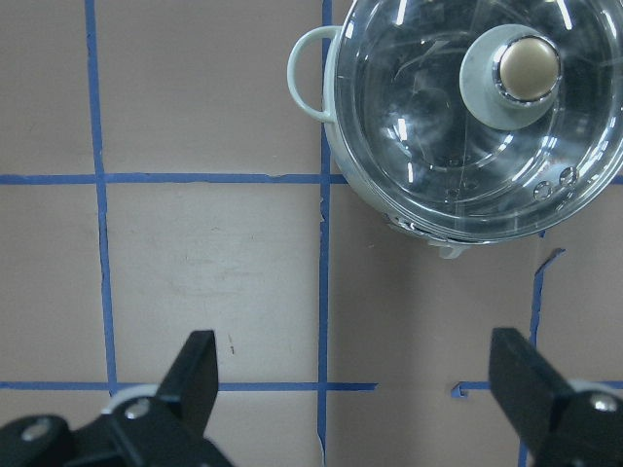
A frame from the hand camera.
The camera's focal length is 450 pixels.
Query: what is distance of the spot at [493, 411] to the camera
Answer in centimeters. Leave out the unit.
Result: 50.9
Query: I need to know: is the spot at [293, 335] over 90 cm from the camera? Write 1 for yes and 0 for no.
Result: 0
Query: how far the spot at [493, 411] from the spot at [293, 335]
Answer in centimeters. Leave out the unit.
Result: 24.2
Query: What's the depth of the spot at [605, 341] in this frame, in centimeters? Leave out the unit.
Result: 50.5
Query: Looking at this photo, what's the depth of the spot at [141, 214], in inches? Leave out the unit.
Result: 19.2
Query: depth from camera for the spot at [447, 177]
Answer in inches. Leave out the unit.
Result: 14.3
